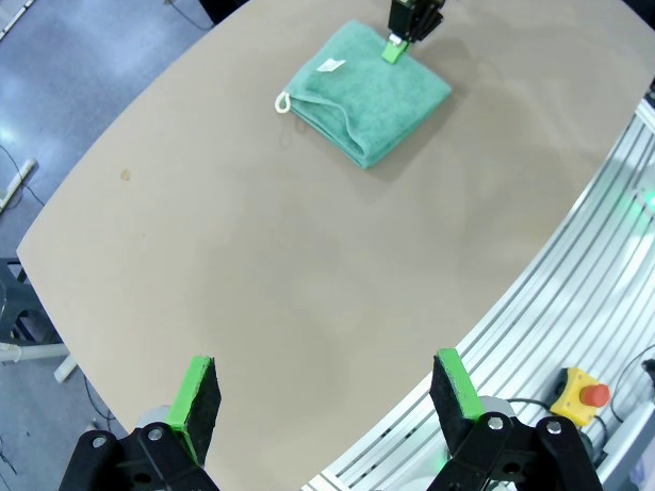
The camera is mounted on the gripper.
Please estimate how far the spot at (537, 340) lies from the spot at (542, 68). Measure in centimeters. Number only.
44.3
what depth is the spot at (453, 257) at
Measure in centimeters. Number only.
46.7
Based on this photo, what's the distance between the spot at (327, 174) and the spot at (325, 217)? Measure in centimeters. Number only.
5.9
Measure the spot at (453, 257) to the spot at (202, 265), straight line. Measure in centimeters. Number only.
32.4
